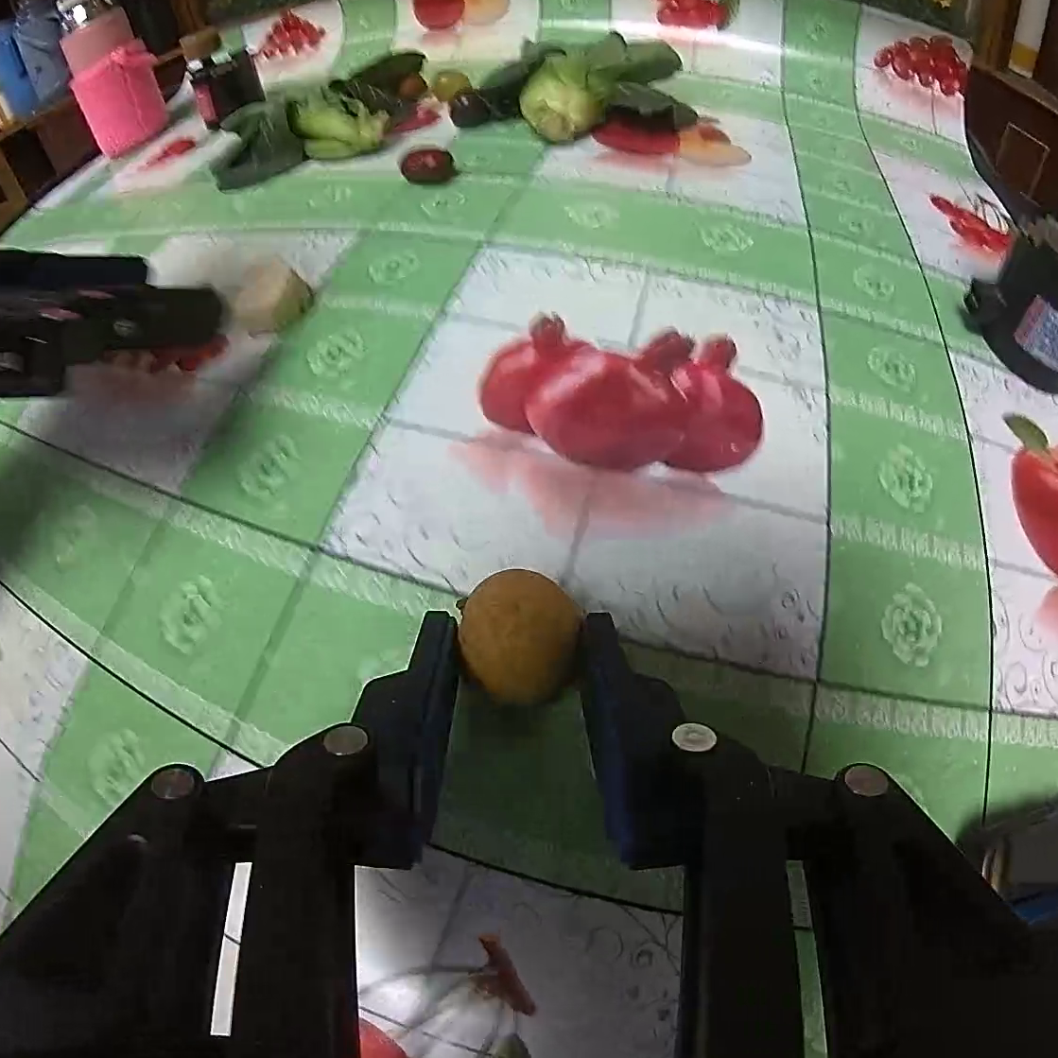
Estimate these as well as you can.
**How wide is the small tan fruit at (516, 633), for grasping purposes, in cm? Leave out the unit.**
2.3

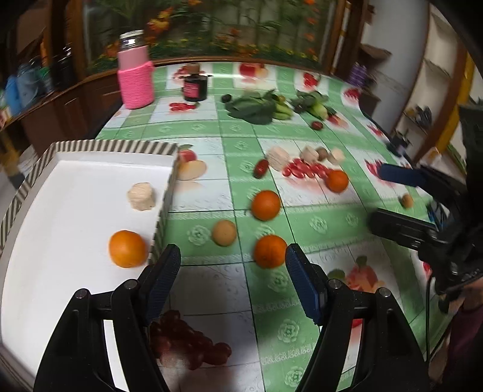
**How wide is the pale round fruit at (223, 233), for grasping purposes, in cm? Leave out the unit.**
2.3

